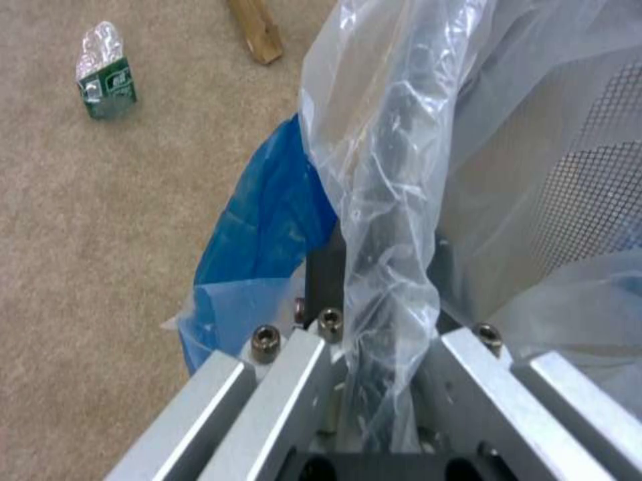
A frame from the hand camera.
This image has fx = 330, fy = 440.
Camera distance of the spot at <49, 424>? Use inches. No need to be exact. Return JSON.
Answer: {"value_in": 15}
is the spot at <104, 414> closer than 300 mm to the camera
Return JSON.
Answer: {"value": false}
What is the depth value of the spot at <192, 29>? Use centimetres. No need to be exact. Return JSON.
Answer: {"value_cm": 63}
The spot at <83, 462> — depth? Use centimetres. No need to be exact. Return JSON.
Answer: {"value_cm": 37}
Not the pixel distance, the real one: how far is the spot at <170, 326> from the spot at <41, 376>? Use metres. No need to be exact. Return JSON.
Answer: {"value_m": 0.15}
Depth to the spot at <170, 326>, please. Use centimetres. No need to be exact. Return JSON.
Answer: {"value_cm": 43}
